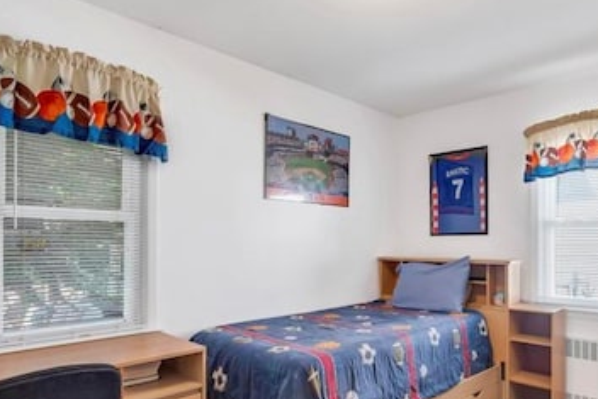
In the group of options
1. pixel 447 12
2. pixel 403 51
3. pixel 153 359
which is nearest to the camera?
pixel 153 359

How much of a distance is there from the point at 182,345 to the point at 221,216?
96 centimetres

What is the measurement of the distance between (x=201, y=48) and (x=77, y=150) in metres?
1.02

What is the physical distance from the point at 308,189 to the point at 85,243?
165 centimetres

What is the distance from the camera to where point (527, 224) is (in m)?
3.37

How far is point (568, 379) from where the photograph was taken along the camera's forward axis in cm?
300

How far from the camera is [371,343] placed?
2.32 meters

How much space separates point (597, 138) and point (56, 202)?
3.35 meters

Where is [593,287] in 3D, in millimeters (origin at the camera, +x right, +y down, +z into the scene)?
(2139, 644, 3044)

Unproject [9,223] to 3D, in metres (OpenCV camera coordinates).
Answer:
(-1.34, 0.12, 2.16)

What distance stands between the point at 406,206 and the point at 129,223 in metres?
2.59

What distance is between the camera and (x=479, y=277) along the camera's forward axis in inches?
137

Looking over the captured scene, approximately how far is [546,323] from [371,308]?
1327 mm

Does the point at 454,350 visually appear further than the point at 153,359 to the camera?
Yes

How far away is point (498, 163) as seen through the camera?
3592 mm

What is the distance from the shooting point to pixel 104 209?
2.48m

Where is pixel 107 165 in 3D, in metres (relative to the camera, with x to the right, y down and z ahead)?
(-1.03, -0.17, 2.51)

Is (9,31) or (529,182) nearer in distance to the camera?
(9,31)

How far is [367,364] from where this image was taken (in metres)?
2.21

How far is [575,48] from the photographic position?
2795mm

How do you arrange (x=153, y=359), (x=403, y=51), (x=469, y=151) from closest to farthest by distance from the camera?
(x=153, y=359) < (x=403, y=51) < (x=469, y=151)

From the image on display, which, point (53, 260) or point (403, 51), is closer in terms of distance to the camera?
point (53, 260)

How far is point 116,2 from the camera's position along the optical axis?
248cm
